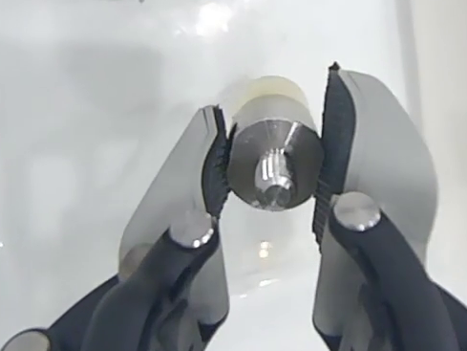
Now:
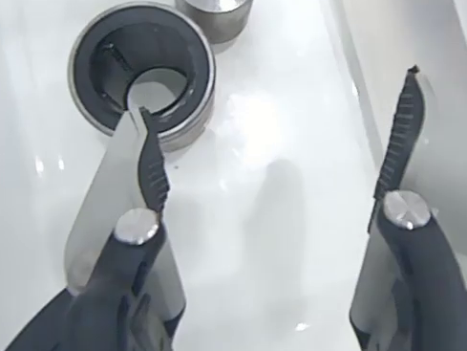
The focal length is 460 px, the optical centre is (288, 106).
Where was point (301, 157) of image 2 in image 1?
[310, 3]
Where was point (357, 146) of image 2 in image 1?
out of view
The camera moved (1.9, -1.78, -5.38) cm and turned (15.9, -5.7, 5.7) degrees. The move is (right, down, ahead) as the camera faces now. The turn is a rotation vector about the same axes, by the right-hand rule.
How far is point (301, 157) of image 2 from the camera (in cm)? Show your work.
Same point in image 1: (310, 3)
Lens distortion: small
Corrected for the turn = (310, 3) rotated by (-15.9, 5.7, -5.7) degrees = (351, 128)
Shift in x = 351 - 301 = 50 px
Pixels from centre = 351 - 288 = 63 px
Depth = (focal length * move right - pixels from centre * move ahead) / shift = (460 * 1.9 - 63 * (-5.38)) / 50 = (874 - (-338.94)) / 50 = 1212.94 / 50 = 24.3 cm
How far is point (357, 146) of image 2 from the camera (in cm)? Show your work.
Same point in image 1: out of view, so can't triangulate
Estimated depth ~ 24.5 cm
